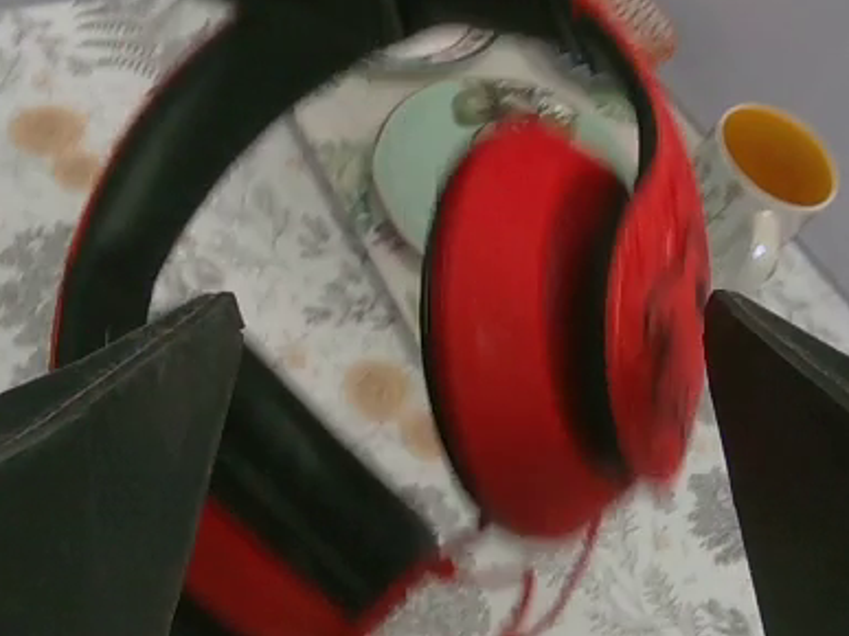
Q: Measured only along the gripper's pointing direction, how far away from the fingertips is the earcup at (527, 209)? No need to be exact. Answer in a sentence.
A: Moving straight along its axis, the tool tip reaches the level of the earcup at (527, 209) after 1 centimetre.
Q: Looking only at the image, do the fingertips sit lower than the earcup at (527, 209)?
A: Yes.
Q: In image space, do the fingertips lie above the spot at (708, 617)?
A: Yes.
